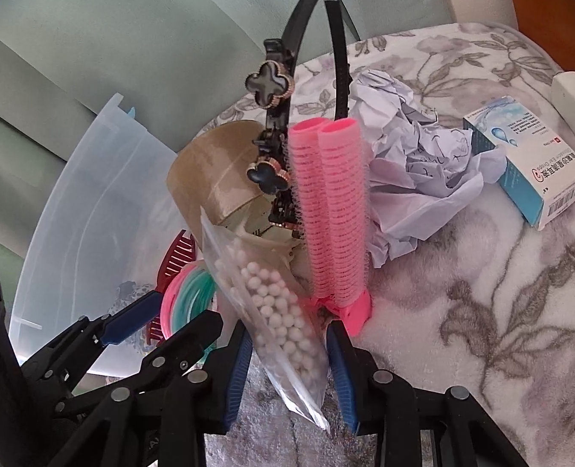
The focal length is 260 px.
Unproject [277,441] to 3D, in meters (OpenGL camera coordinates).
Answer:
(-0.006, -0.120, -0.117)

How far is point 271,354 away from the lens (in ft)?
0.307

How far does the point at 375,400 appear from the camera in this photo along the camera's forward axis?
0.211 ft

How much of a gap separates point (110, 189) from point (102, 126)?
6.1 centimetres

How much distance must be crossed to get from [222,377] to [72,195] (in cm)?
19.6

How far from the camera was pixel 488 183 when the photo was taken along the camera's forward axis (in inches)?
4.40

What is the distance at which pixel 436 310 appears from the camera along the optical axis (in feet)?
0.347

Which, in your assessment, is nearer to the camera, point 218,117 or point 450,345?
point 450,345

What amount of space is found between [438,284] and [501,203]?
0.058 meters

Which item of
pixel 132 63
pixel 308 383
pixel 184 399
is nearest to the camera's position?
pixel 184 399

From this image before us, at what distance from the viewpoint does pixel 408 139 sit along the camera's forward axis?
0.332 feet

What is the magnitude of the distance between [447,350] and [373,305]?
0.149ft

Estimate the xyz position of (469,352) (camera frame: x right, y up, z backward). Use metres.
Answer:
(0.082, -0.050, -0.087)

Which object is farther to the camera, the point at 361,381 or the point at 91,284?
the point at 91,284

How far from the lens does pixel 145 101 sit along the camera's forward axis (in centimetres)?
34.4

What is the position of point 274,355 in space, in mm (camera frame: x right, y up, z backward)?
(-5, -47, -93)

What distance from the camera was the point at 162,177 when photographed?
0.253 meters

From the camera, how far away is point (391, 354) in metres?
0.109

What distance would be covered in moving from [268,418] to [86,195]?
22.0cm

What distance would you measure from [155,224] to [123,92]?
26.4cm

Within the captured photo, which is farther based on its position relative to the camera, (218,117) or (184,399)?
(218,117)

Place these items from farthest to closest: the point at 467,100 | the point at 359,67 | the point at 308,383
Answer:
the point at 359,67 → the point at 467,100 → the point at 308,383

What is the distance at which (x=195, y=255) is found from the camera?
20.7 centimetres
